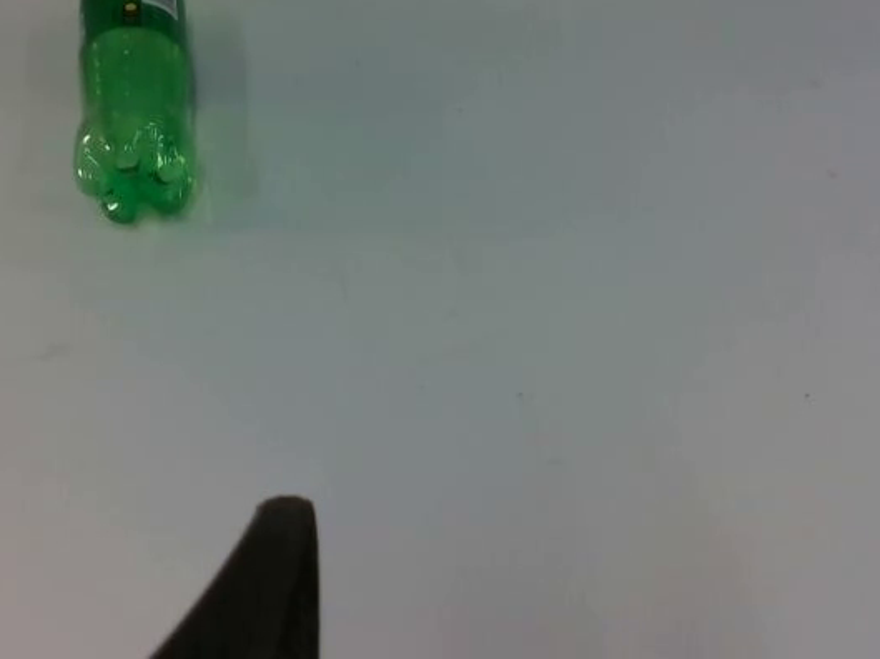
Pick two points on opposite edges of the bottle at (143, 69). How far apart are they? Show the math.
Real size ~ 6.1 cm
Endpoints: (82, 69), (192, 69)
Apparent size = 192 - 82 = 110 px
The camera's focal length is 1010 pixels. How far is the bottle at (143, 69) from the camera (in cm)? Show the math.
Distance from the camera = focal length * real size / apparent size = 1010 * 6.1 / 110 = 56.0 cm
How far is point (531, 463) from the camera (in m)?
0.445
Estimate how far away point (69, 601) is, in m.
0.413
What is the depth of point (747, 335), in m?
0.485
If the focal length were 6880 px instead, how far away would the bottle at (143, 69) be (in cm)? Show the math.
Distance from the camera = focal length * real size / apparent size = 6880 * 6.1 / 110 = 381.5 cm
